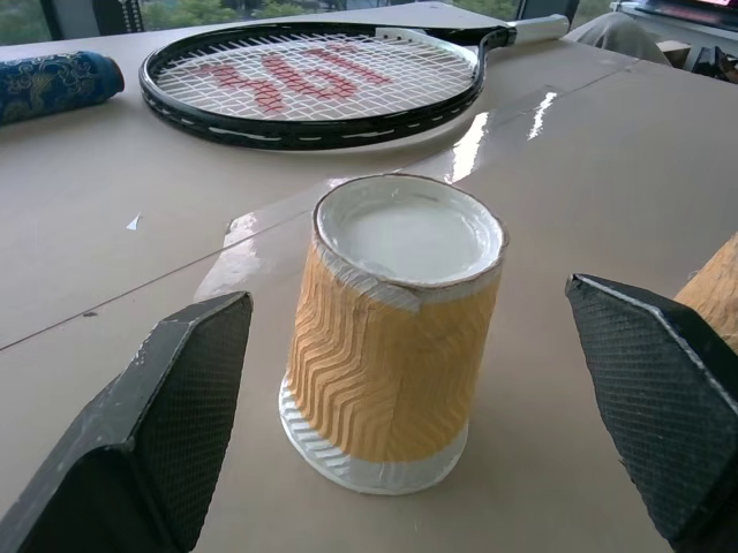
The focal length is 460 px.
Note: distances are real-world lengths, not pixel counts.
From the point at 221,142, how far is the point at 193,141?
0.078ft

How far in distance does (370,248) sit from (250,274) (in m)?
0.12

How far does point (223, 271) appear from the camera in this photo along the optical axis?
22.9 centimetres

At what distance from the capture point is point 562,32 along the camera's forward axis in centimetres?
68.7

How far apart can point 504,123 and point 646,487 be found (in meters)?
0.39

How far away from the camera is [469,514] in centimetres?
13.8

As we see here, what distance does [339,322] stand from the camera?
12.4 centimetres

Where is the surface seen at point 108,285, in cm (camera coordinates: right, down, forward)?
(-12.4, 0.4, 21.5)

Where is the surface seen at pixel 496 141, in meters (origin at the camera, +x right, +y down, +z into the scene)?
(0.106, -0.116, 0.386)

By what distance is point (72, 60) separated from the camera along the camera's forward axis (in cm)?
34.2

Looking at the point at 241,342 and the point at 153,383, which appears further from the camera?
the point at 241,342

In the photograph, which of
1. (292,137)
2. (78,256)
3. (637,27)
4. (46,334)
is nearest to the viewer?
(46,334)

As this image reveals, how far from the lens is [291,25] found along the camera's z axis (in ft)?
1.72

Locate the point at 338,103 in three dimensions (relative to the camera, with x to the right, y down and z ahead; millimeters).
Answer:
(-27, -145, 378)

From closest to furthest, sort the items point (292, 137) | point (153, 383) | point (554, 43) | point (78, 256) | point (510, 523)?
point (153, 383) → point (510, 523) → point (78, 256) → point (292, 137) → point (554, 43)

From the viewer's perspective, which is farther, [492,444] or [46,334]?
[46,334]

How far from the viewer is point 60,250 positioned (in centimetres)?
23.1

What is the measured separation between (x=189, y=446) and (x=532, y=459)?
4.72 inches

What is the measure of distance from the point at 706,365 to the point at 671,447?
0.048 feet

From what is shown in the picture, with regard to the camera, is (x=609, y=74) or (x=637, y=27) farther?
(x=637, y=27)

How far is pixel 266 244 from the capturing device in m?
0.25

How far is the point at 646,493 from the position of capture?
7.5 centimetres
